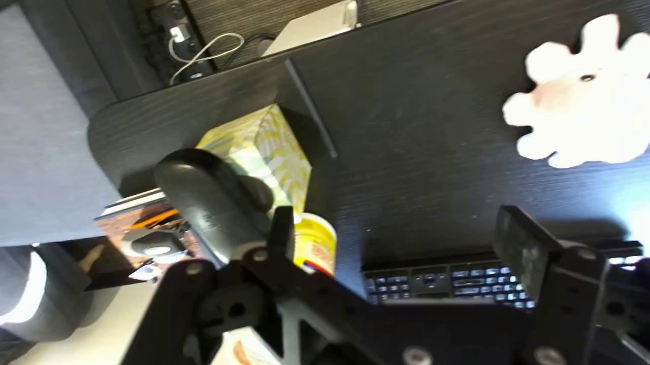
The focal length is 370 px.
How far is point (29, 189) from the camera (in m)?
0.997
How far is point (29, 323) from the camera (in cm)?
133.2
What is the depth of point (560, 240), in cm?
60.0
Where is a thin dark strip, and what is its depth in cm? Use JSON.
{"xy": [311, 109], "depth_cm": 50.6}
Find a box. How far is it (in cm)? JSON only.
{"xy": [284, 152], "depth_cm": 47.3}
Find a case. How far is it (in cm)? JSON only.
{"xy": [207, 197], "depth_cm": 39.4}
